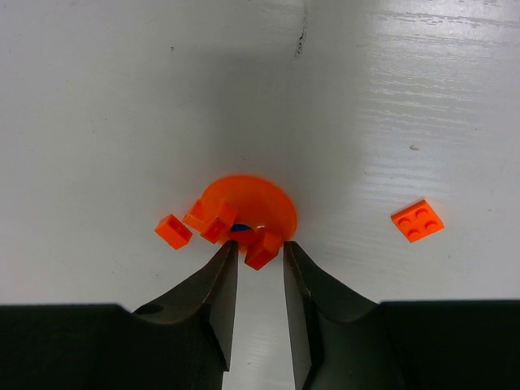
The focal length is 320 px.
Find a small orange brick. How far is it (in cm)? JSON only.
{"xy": [418, 221], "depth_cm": 13.6}
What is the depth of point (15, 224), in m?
0.188
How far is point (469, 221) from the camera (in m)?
0.135
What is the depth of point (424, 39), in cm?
9.9
